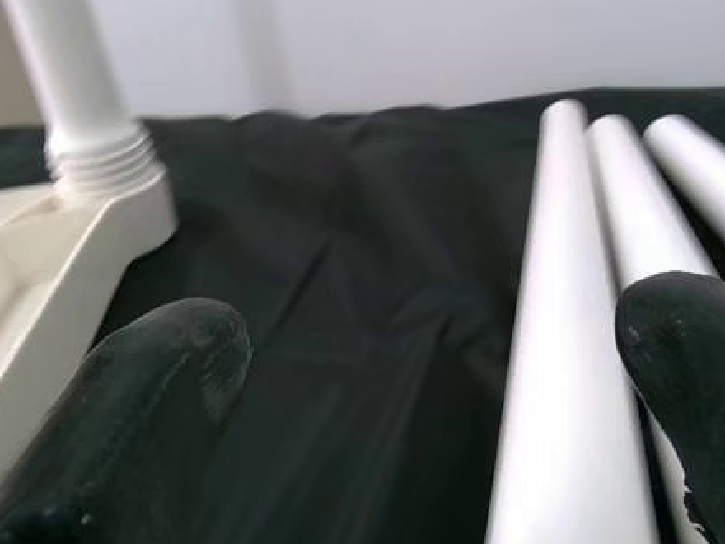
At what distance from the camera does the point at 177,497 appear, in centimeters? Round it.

8 cm.

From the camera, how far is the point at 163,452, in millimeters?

71 mm.

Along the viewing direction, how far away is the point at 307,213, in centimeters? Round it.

36 cm.

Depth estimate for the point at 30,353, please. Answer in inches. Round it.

10 in.

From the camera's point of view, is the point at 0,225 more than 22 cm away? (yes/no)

Yes.

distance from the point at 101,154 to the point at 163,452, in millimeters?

292 mm.

